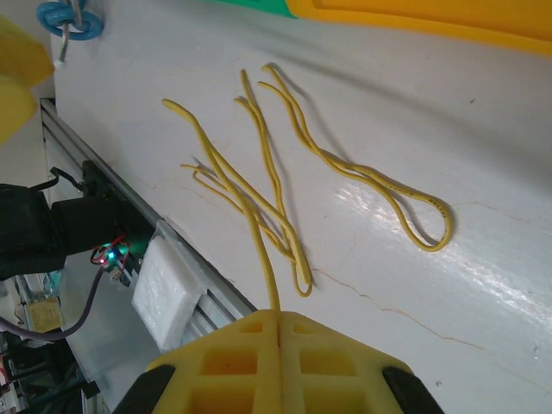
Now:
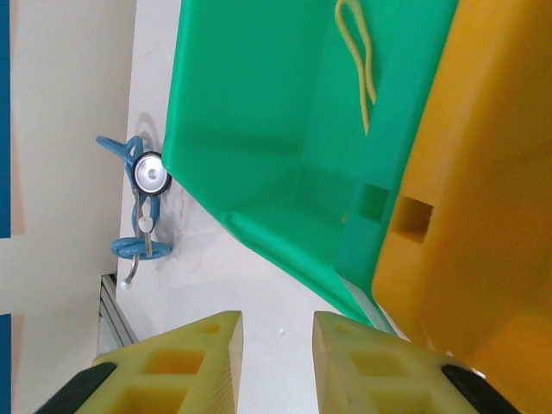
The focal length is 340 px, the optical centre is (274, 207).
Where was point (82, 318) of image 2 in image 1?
[26, 142]
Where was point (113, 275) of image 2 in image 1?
[53, 99]
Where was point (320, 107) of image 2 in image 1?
out of view
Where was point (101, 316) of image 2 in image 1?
[45, 140]
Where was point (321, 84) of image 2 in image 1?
out of view
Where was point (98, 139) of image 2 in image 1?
out of view
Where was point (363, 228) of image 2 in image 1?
moved
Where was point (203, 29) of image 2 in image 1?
out of view
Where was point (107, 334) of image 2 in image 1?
[55, 155]
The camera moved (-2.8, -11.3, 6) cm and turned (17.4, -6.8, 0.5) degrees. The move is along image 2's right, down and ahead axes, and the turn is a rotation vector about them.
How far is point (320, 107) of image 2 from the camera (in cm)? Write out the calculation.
In image 1: out of view, so can't triangulate
Depth ≈ 18.1 cm
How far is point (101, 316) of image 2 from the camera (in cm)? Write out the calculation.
In image 1: (45, 140)
Lens distortion: small
With the camera's turn undone = (45, 140) rotated by (-17.4, 6.8, -0.5) degrees = (102, 247)
Disparity in y = 247 - 316 = -69 px
Pixels from centre = 247 - 207 = 40 px
Depth = (focal length * move down - pixels from centre * move ahead) / disparity = (340 * (-11.3) - 40 * 6) / (-69) = (-3842 - 240) / (-69) = -4082 / (-69) = 59.2 cm
